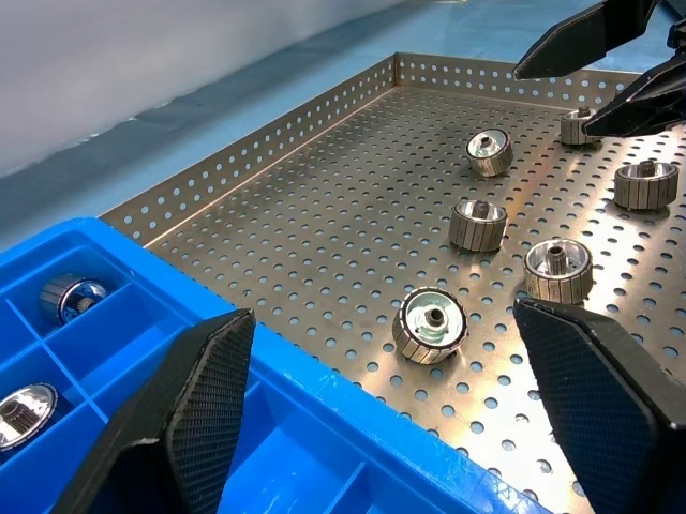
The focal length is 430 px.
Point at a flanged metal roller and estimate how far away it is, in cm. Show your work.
Position in the image: (477, 220)
Opposite edges: (451, 220), (503, 230)
Size in the image = sqrt((503 - 451)**2 + (230 - 220)**2) = 53 px
Real size ~ 3.6 cm
Depth = focal length * real size / size in the image = 430 * 3.6 / 53 = 29.2 cm
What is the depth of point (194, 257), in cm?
34.4
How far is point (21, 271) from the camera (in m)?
0.250
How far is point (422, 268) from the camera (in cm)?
30.0
